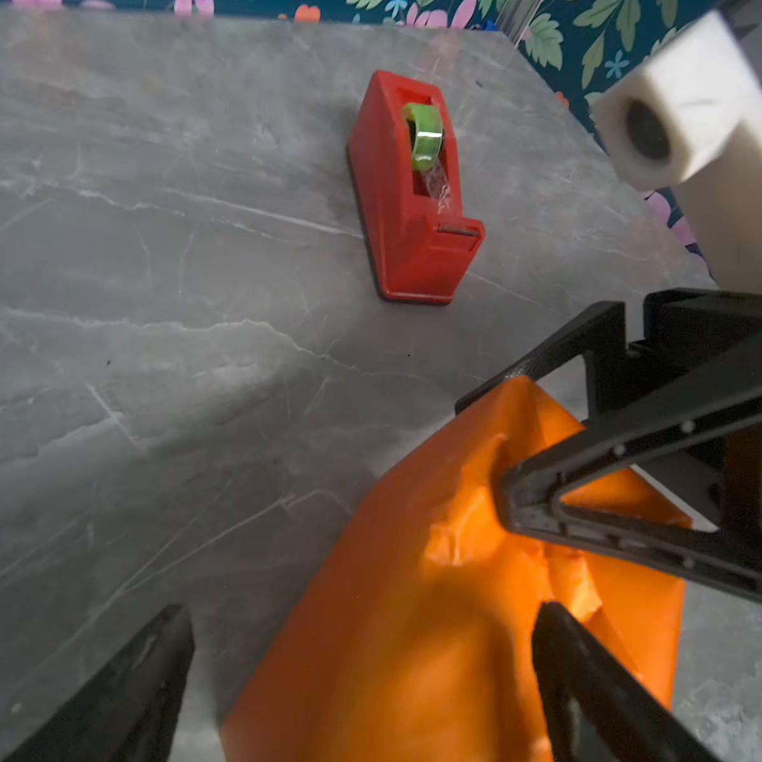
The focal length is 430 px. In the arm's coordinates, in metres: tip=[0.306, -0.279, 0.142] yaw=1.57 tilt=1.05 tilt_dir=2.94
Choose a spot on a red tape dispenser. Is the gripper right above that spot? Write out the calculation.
Red tape dispenser: at (410, 198)
Spot straight below the gripper: (354, 633)
Gap right in the image ≈ 0.058 m
Gap up in the image ≈ 0.247 m
Image right, in the arm's axes = (cos(yaw), sin(yaw)) = (cos(1.57), sin(1.57)) = (0.001, 1.000)
Image up, in the arm's axes = (-sin(yaw), cos(yaw)) = (-1.000, 0.001)
Move = gap right · image right + gap up · image up = 0.058 · (0.001, 1.000) + 0.247 · (-1.000, 0.001) = (-0.247, 0.058) m
Goal = tip + move = (0.306, -0.279) + (-0.247, 0.058) = (0.059, -0.221) m
Distance to move = √((-0.247)² + 0.058²) = 0.254 m
Lined up (within 0.02 m)? 0.254 ≥ 0.02, so no
